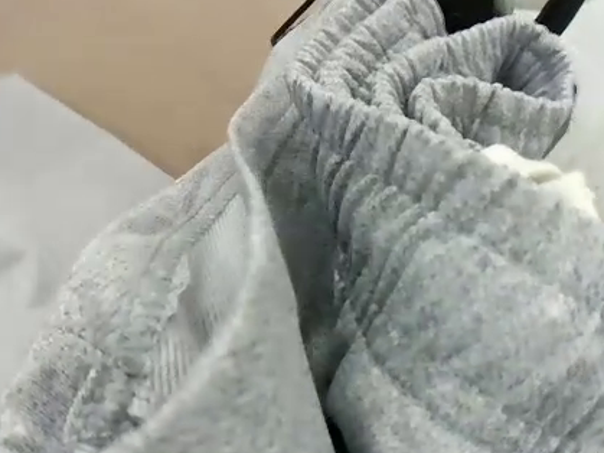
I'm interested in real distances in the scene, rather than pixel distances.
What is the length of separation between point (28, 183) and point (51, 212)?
3.1 centimetres

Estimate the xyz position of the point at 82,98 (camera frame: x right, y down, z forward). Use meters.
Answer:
(-0.185, -0.109, 0.407)

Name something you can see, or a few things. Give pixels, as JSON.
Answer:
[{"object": "gathered elastic waistband", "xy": [428, 173]}]

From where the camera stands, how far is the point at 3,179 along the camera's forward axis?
333mm

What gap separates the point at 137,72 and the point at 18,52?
11.5 centimetres

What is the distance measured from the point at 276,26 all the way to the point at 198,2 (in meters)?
0.098

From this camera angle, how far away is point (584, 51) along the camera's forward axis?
135.8 cm

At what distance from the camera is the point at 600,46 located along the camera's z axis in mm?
1325

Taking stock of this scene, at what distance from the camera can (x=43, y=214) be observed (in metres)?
0.334

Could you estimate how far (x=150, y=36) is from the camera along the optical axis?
1.606 ft

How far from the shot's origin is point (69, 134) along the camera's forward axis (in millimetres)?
380

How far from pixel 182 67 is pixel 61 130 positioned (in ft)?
0.490

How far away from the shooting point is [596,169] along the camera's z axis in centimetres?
154.9

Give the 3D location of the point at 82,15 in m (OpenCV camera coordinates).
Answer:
(-0.220, -0.214, 0.466)

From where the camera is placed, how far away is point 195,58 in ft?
1.633
